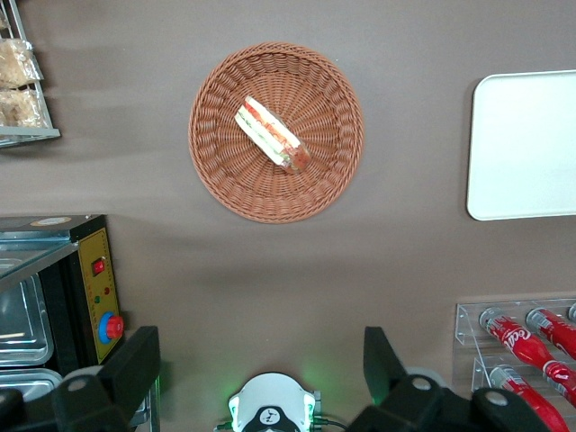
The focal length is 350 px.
Query: quick check: pixel x=341, y=330 or pixel x=493, y=108 closer to cam?
(A) pixel x=341, y=330
(B) pixel x=493, y=108
Result: B
Query: From this vantage point, how far off is pixel x=263, y=195?
(A) 30.7 cm
(B) 6.9 cm
(C) 64.6 cm
(D) 14.6 cm
Result: C
Query: Give the depth of pixel x=19, y=267 relative to the camera.
(A) 20.9 cm
(B) 45.5 cm
Result: B
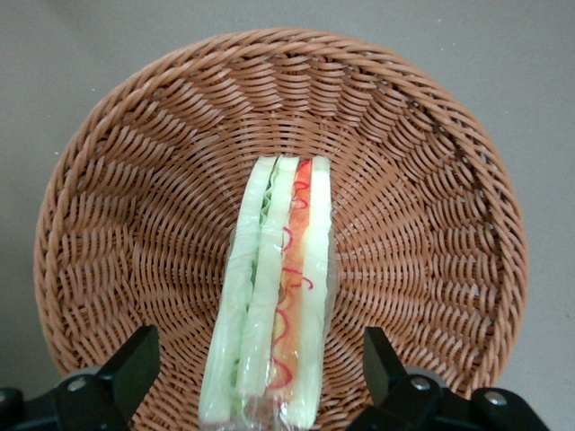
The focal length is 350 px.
Query: quick check: pixel x=50, y=159 or pixel x=483, y=266 closer to cam?
(A) pixel x=50, y=159
(B) pixel x=483, y=266
Result: B
Query: From this vantage point, how far off is pixel x=137, y=105?
(A) 19.9 cm
(B) 42.3 cm
Result: A
Query: Give the depth of pixel x=15, y=130 relative to the camera.
(A) 4.6 cm
(B) 8.1 cm
(C) 14.2 cm
(D) 24.9 cm
Result: D
